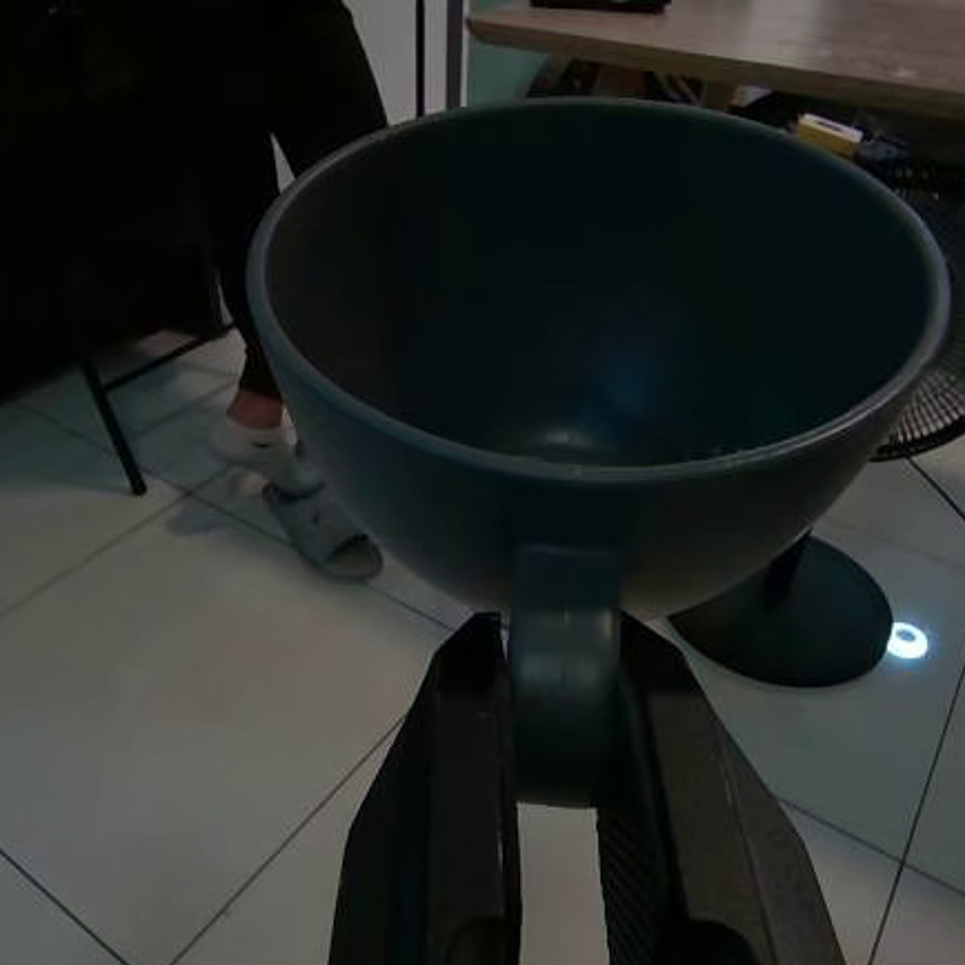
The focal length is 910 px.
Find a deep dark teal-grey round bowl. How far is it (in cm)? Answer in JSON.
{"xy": [597, 332], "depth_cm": 16.3}
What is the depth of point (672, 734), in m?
0.079
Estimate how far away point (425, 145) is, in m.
0.136
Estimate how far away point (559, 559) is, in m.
0.093
